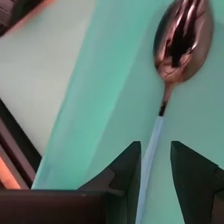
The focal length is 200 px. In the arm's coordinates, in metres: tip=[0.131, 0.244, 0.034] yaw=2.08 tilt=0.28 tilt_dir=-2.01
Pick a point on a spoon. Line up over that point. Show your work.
Spoon: at (182, 37)
Going straight down, the gripper lands at: (159, 131)
Gap right in the image ≈ 0.015 m
Gap up in the image ≈ 0.066 m
Image right, in the arm's axes = (cos(yaw), sin(yaw)) = (cos(2.08), sin(2.08)) = (-0.487, 0.873)
Image up, in the arm's axes = (-sin(yaw), cos(yaw)) = (-0.873, -0.487)
Move = gap right * image right + gap up * image up = 0.015 * (-0.487, 0.873) + 0.066 * (-0.873, -0.487) = (-0.065, -0.019) m
New position = tip + move = (0.131, 0.244) + (-0.065, -0.019) = (0.066, 0.225) m
Length of the move = sqrt((-0.065)^2 + (-0.019)^2) = 0.068 m
Lined up before moving (within 0.02 m)? 0.068 >= 0.02, so no
